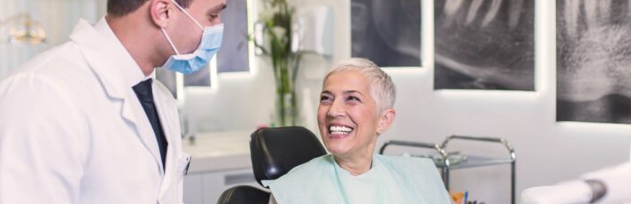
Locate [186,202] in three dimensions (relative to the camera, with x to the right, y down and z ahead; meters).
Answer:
(-0.58, 0.45, 3.36)

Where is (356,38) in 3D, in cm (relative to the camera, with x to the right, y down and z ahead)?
(21, -33, 388)

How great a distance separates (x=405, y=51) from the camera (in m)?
3.63

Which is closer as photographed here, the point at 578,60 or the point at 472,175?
the point at 578,60

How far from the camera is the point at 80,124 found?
1.19m

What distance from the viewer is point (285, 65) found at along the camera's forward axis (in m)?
3.99

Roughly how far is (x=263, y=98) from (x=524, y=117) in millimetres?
1433

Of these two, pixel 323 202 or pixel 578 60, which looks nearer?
pixel 323 202

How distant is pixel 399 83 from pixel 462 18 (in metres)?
0.56

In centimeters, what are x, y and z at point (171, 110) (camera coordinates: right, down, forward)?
(-31, 2, 159)

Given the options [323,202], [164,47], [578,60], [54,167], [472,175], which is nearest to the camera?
[54,167]

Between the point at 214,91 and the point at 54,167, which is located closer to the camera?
the point at 54,167

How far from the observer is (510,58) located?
307 cm

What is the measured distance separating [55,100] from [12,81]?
2.8 inches

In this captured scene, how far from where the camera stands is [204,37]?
4.78 feet

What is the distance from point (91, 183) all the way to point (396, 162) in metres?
1.13

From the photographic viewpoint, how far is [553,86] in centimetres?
292

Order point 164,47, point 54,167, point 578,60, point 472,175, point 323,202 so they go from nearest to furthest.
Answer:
point 54,167 < point 164,47 < point 323,202 < point 578,60 < point 472,175

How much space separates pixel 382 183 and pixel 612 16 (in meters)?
1.17

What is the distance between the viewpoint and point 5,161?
1.11m

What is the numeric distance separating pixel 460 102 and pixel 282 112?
1019 mm

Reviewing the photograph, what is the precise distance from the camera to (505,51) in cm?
308

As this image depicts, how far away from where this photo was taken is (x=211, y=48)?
1.52m
